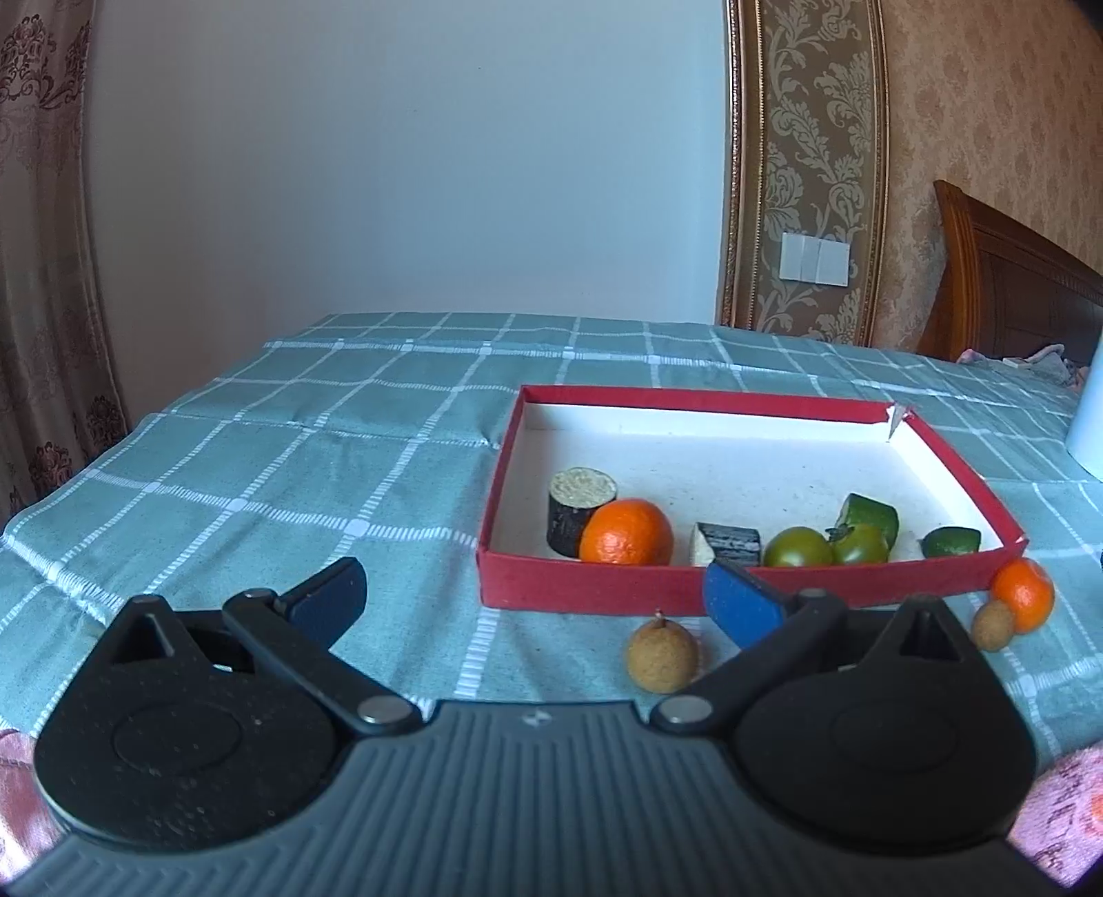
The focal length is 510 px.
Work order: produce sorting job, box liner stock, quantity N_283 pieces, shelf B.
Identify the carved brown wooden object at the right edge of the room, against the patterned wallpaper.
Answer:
It looks like the headboard of a bed.
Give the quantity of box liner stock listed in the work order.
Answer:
N_283 pieces
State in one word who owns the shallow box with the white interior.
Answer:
Unknown
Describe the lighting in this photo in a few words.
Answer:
Soft, fairly dim indoor light
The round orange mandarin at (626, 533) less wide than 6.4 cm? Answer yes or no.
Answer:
Yes.
